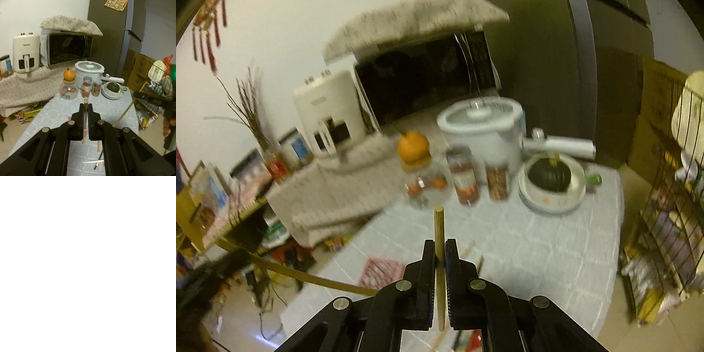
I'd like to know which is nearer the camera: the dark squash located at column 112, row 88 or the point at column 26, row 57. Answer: The point at column 26, row 57.
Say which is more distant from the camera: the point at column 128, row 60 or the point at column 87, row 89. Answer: The point at column 128, row 60.
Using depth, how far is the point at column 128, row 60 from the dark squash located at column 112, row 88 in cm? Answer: Roughly 49.9 cm.
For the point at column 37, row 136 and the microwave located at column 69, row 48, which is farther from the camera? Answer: The microwave located at column 69, row 48.
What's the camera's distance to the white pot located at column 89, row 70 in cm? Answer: Roughly 55.3 cm.
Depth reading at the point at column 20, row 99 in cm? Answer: Roughly 49.5 cm.
